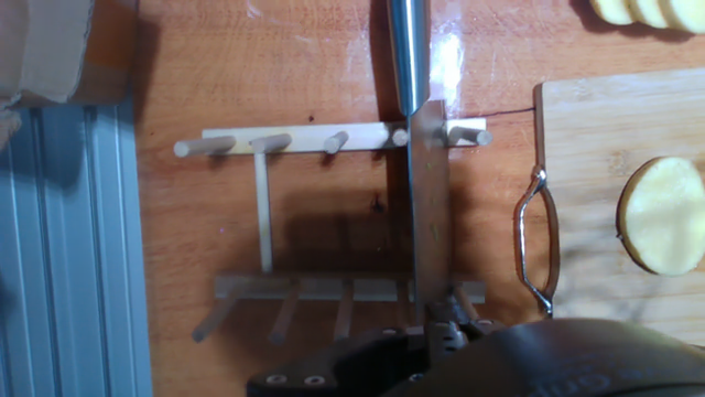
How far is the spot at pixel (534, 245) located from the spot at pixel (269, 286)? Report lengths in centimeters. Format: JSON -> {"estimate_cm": 21.0}
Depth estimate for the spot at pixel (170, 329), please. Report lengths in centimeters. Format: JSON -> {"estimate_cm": 41.6}
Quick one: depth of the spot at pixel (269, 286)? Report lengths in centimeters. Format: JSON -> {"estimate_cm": 38.7}
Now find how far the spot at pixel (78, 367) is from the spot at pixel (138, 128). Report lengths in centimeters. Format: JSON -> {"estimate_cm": 20.8}
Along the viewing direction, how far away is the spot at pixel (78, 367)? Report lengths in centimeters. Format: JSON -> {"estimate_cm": 41.9}
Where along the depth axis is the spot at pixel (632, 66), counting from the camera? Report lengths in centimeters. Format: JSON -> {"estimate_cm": 37.2}
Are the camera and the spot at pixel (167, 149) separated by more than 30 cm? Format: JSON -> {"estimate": true}
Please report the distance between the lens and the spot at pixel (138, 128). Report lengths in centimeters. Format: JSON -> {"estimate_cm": 39.3}
